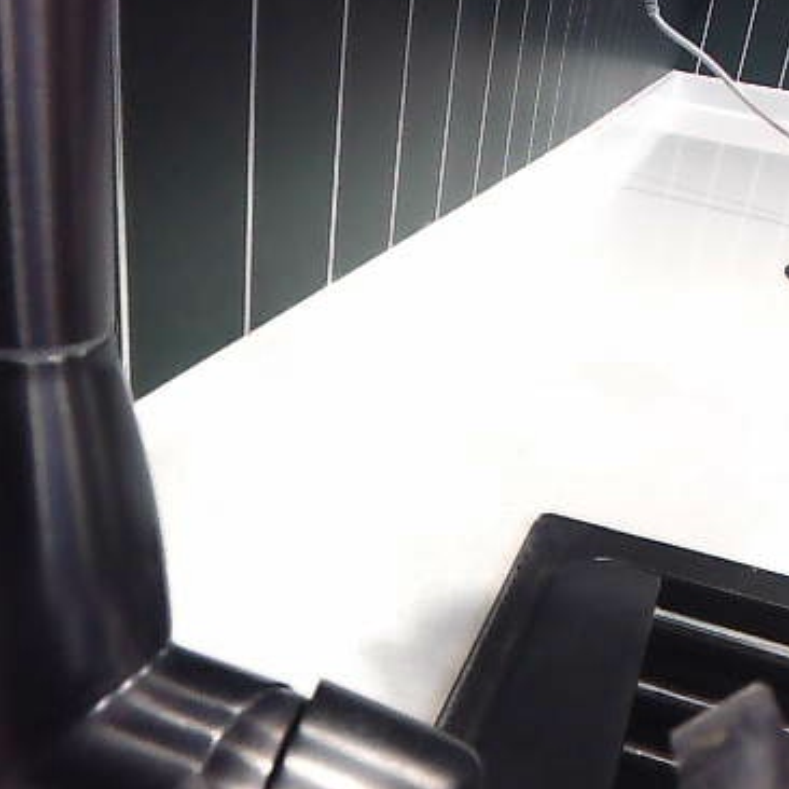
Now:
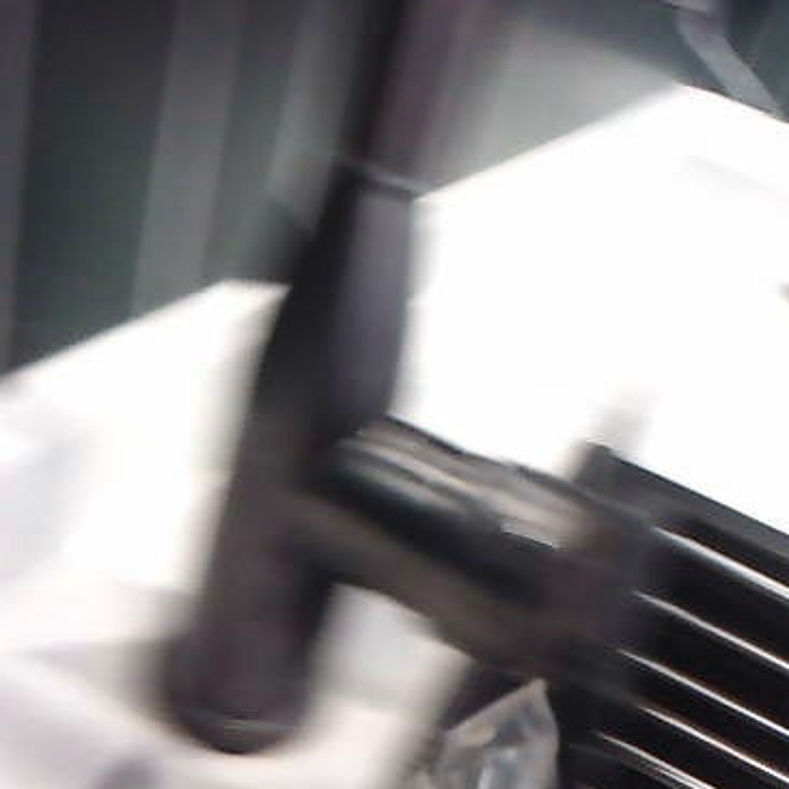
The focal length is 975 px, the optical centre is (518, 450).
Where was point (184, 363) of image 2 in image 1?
hidden
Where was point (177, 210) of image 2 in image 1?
out of view
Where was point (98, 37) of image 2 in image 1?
out of view
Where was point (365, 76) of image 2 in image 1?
out of view
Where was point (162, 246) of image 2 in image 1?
out of view
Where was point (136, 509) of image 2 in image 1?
out of view
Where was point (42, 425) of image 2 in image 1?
out of view
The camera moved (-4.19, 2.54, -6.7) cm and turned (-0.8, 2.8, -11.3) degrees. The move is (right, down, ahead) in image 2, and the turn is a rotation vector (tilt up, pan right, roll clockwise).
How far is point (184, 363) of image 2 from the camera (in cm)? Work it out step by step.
Same point in image 1: hidden, so can't triangulate
Estimated depth ≈ 30.0 cm
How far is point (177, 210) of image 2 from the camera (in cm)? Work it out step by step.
Same point in image 1: out of view, so can't triangulate
Estimated depth ≈ 28.6 cm
